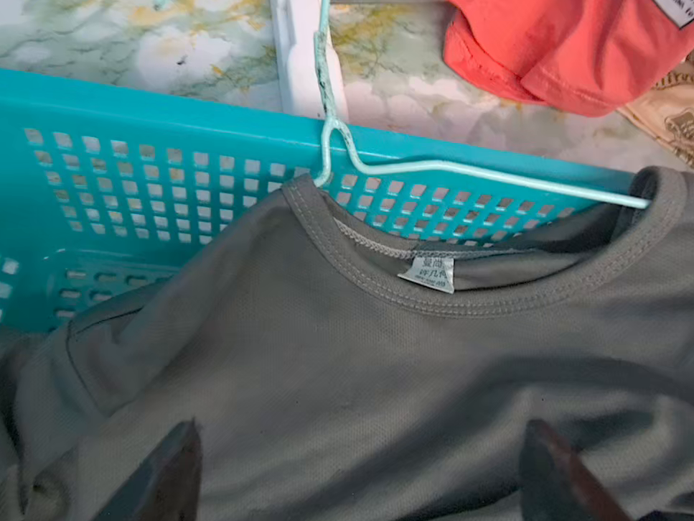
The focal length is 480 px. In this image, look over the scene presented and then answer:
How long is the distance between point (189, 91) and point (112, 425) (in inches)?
7.12

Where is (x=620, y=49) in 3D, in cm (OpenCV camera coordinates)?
(18.0, -13.0, 29.8)

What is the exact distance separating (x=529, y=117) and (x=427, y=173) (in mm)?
189

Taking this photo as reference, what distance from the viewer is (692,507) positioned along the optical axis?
0.200 metres

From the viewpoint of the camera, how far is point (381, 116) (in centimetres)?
32.4

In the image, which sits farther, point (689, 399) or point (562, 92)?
point (562, 92)

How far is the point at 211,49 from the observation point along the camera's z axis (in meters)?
0.302

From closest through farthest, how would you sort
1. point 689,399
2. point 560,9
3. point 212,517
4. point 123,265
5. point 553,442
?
point 553,442
point 689,399
point 212,517
point 123,265
point 560,9

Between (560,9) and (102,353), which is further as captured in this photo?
(560,9)

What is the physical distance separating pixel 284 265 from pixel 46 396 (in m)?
0.104

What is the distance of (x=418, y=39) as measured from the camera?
0.346m

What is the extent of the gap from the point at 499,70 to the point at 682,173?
0.178 metres

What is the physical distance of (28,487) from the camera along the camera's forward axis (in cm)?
20.9

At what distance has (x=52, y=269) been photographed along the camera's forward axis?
25.6 cm

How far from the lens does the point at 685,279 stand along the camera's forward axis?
8.06 inches

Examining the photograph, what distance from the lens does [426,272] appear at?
9.29 inches

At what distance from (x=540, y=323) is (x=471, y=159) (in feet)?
0.264

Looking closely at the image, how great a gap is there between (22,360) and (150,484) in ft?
0.541

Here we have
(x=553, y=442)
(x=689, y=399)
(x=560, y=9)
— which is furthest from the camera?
(x=560, y=9)

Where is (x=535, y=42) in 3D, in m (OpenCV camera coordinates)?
(0.137, -0.149, 0.329)

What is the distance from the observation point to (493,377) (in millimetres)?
234

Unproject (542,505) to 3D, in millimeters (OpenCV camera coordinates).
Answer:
(34, 39, 92)

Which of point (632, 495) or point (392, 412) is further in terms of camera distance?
point (392, 412)
